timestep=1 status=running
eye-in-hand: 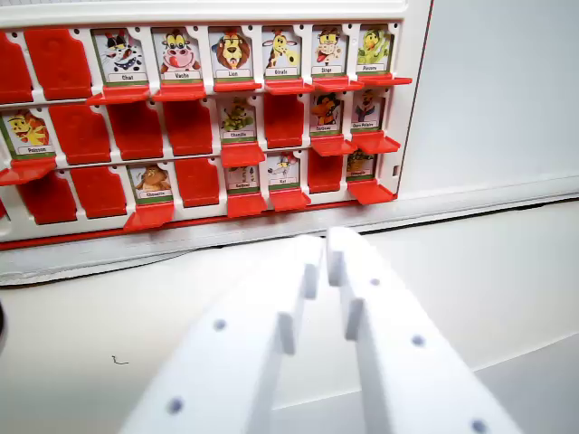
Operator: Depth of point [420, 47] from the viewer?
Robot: 8.3in
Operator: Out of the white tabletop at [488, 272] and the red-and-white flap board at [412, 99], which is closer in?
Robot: the red-and-white flap board
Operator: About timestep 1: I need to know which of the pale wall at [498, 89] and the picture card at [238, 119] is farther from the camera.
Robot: the pale wall
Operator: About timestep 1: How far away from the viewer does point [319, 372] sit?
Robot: 9.5in
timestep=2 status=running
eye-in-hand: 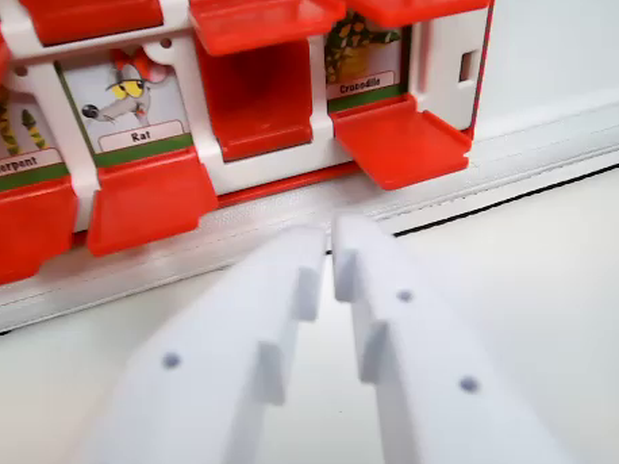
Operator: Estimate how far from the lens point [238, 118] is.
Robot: 4.7in
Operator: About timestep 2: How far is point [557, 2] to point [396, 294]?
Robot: 5.0in
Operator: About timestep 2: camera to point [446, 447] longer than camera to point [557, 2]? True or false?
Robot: false
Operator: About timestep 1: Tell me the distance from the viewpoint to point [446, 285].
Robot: 10.8in
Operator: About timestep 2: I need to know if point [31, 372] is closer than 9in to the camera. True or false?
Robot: true
